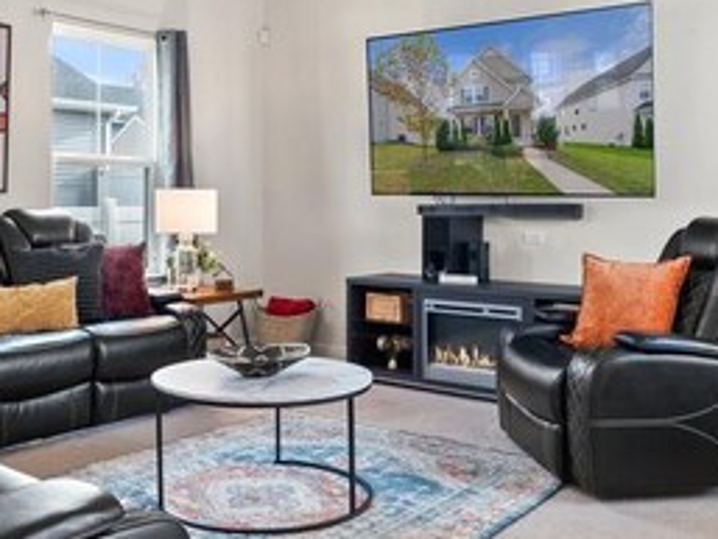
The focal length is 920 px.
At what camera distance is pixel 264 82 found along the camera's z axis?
6401 millimetres

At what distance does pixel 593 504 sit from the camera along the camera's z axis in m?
3.32

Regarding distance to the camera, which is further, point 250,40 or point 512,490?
point 250,40

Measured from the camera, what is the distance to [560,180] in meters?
5.10

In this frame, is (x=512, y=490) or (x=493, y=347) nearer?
(x=512, y=490)

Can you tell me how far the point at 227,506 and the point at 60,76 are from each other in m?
3.07

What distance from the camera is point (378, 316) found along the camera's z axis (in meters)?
5.44

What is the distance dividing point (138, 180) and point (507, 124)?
229 centimetres

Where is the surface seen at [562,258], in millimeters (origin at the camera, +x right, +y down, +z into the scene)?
(1132, -71, 5274)

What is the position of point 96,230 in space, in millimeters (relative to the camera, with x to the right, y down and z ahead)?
(-1601, -240, 5467)

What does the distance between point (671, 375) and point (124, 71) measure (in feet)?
12.3

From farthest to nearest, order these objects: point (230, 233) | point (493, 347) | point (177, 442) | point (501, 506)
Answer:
point (230, 233)
point (493, 347)
point (177, 442)
point (501, 506)

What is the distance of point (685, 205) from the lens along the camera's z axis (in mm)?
4927

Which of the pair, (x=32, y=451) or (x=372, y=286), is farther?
(x=372, y=286)

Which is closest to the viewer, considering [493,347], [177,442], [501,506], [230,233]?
[501,506]

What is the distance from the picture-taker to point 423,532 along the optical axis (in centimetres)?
299

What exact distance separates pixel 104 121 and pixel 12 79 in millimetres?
753

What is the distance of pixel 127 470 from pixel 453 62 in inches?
118

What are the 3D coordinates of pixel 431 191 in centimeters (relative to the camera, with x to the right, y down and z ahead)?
(42, -47, 549)

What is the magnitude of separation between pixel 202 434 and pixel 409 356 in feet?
5.51

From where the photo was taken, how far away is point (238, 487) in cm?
336

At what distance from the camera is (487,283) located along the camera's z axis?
5.26 meters

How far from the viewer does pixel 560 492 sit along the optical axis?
11.3 ft
